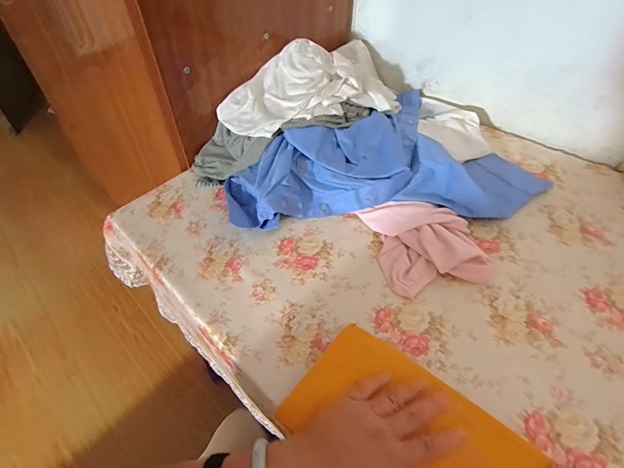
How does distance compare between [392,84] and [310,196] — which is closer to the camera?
[310,196]

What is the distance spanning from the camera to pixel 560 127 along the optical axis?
730 mm

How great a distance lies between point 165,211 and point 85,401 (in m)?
0.976

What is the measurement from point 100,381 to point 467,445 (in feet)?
4.194

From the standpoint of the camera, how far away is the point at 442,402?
0.395 m

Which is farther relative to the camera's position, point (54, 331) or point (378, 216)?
point (54, 331)

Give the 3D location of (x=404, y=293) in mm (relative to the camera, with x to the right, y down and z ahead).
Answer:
(125, 82, 510)

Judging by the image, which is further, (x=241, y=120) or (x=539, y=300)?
(x=241, y=120)

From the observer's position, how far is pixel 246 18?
26.06 inches

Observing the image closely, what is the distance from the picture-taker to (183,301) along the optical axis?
0.507m

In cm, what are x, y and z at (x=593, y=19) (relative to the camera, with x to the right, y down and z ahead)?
(44.5, -34.3, 62.4)

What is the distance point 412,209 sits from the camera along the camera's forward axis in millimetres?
575

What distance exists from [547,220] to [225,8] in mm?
643

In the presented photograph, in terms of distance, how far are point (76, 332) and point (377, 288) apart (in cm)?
129.8

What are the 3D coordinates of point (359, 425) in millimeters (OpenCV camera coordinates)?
(44, 188, 356)

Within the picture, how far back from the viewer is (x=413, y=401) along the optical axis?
0.390m

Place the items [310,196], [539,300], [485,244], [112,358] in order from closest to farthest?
[539,300], [485,244], [310,196], [112,358]

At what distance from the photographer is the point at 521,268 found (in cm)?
54.4

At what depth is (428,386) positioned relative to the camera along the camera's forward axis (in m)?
0.405

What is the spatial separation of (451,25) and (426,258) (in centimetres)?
53.7

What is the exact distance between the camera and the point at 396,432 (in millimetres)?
362

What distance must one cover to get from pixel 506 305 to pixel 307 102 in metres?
0.471

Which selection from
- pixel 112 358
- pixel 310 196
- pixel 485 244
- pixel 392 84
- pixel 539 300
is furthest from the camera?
pixel 112 358
